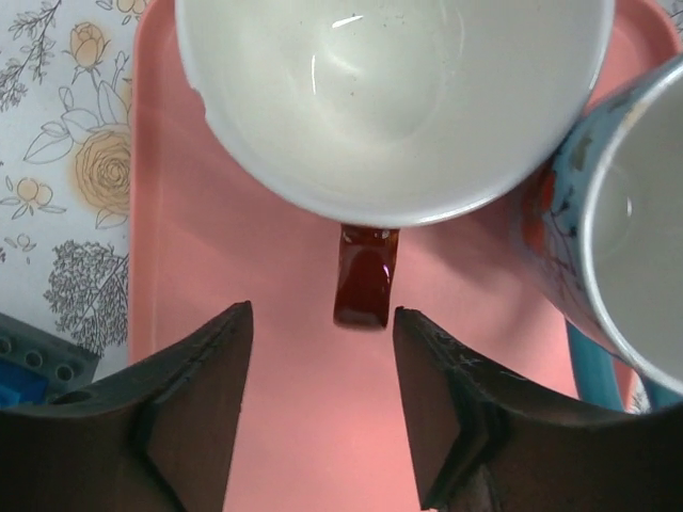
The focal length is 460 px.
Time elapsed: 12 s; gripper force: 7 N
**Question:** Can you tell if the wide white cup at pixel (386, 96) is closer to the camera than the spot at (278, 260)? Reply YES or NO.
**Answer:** YES

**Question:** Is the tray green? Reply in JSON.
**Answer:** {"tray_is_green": false, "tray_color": "pink"}

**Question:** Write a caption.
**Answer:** A gripper reaches for the handle of a cup on a pink tray.

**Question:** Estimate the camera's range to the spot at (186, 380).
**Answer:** Approx. 8.2 cm

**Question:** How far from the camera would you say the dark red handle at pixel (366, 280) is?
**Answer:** Approx. 14.0 cm

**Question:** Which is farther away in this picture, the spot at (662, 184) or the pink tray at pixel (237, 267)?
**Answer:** The pink tray at pixel (237, 267)

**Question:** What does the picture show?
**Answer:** A gripper's two dark fingers are open on either side of a cup's dark red handle, with another cup beside it on a pink tray.

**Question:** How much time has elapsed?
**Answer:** The time elapsed is 12 s.

